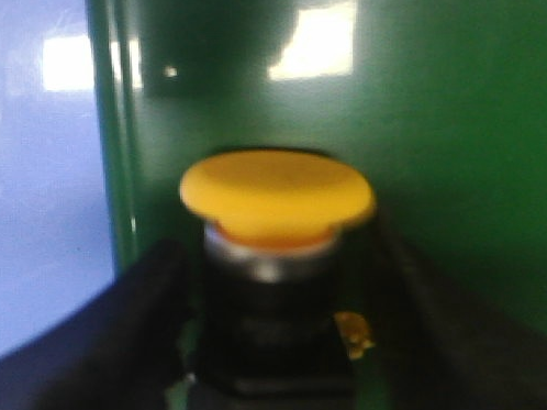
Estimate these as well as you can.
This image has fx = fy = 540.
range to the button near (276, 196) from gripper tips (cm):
2.9
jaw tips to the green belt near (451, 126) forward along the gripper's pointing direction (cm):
1.7
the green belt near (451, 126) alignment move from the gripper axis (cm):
4.0 right / 3.4 up
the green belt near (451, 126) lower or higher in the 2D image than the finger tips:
higher
